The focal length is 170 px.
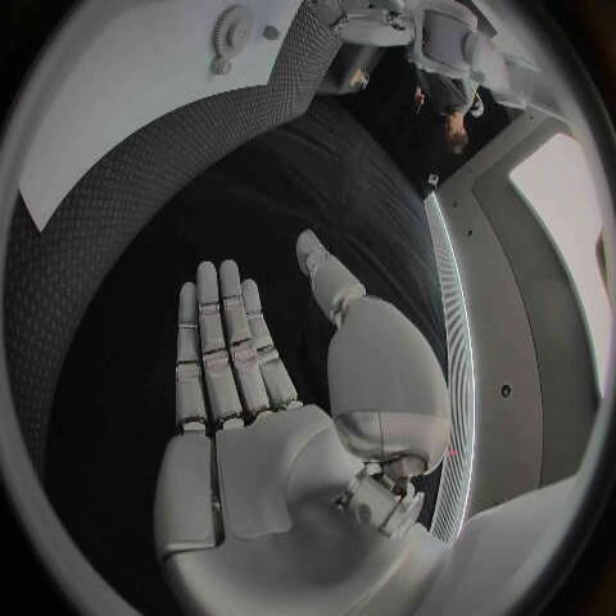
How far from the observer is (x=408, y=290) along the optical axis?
1.015 metres

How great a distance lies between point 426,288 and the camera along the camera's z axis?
1225 millimetres

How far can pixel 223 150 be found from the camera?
0.277 m

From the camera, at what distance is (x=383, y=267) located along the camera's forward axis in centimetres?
91.2

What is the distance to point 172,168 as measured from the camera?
0.178 meters

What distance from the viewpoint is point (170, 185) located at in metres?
0.193

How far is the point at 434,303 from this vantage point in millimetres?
1258

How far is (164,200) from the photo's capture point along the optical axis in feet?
0.661

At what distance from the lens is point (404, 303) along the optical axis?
36.96 inches
